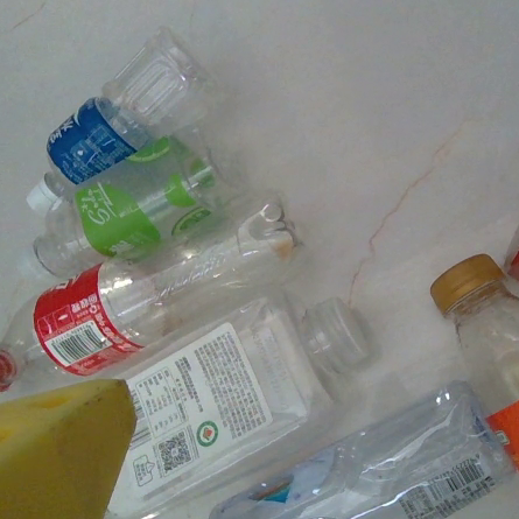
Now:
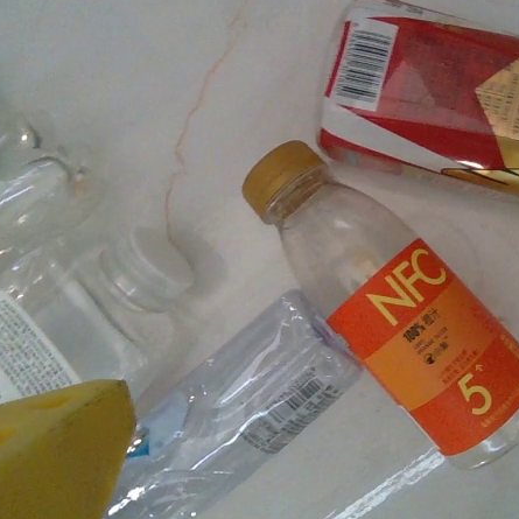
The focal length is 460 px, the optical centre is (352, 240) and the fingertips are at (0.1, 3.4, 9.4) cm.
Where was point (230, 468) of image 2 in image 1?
out of view
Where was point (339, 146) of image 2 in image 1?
out of view
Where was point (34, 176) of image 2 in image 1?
[273, 241]
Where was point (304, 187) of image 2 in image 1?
[488, 294]
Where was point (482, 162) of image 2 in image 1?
out of view
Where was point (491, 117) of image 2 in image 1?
out of view
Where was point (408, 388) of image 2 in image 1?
out of view
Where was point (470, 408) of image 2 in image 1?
out of view
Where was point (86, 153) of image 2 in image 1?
[303, 229]
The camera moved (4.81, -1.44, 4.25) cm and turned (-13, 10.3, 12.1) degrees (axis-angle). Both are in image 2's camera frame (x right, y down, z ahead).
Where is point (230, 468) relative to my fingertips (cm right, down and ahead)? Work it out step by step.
Match in image 1: out of view, so can't triangulate
Depth by eye ≈ 20.3 cm
Right of the camera ≈ -5.5 cm
Down from the camera ≈ 10.2 cm
Offset = (right, down, depth) - fingertips = (-5.5, 10.2, 20.3) - (0.1, 3.4, 9.4) = (-5.6, 6.8, 10.9) cm
If I closed now, would that point be between the fingertips? no
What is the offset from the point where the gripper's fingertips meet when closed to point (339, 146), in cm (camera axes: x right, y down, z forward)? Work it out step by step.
Match in image 1: out of view, so can't triangulate
Depth by eye ≈ 19.2 cm
Right of the camera = (x - centre x) * depth / focal length = (339 - 352) * 19.2 / 460 = -0.5 cm
Down from the camera = (y - centre y) * depth / focal length = (146 - 240) * 19.2 / 460 = -3.9 cm
Offset = (right, down, depth) - fingertips = (-0.5, -3.9, 19.2) - (0.1, 3.4, 9.4) = (-0.6, -7.3, 9.8) cm
If I closed now, would that point be between the fingertips? no
